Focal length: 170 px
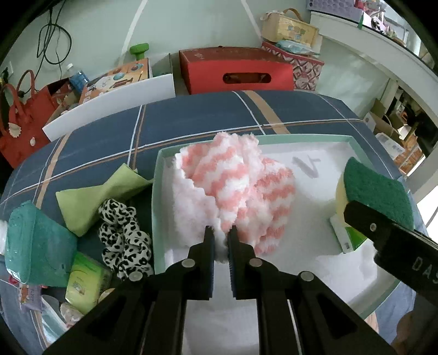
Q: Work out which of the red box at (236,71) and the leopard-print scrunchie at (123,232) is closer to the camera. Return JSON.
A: {"result": "leopard-print scrunchie"}
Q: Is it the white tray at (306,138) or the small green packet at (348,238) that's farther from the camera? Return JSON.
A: {"result": "white tray"}
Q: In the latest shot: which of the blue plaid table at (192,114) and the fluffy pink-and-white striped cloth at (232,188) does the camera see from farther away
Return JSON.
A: {"result": "blue plaid table"}
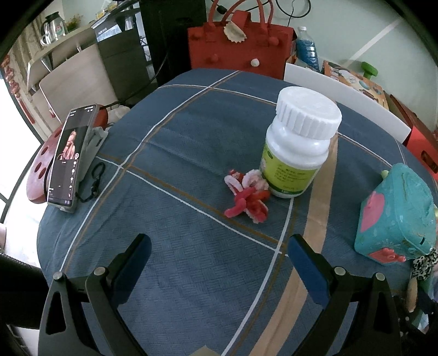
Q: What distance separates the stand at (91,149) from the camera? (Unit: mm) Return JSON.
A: {"result_mm": 215}
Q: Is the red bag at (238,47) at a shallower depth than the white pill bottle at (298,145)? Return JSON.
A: {"result": false}
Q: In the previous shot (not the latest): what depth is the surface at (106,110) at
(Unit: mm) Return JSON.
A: {"result_mm": 303}
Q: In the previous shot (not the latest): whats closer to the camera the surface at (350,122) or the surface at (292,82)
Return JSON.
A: {"result": "surface at (350,122)"}
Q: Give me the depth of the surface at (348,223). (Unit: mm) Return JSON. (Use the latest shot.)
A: {"result_mm": 144}
